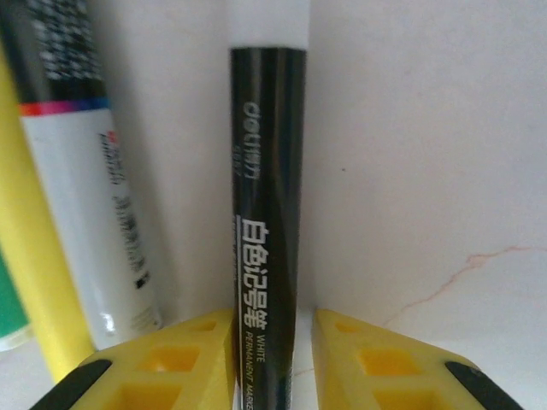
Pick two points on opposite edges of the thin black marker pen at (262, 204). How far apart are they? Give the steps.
Real span ≈ 1.4 cm
Endpoints: (232, 204), (299, 204)
Span in pixels = 299 − 232 = 67 px
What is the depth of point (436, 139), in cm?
7.4
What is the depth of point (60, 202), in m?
0.07
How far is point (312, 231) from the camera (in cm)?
8.3
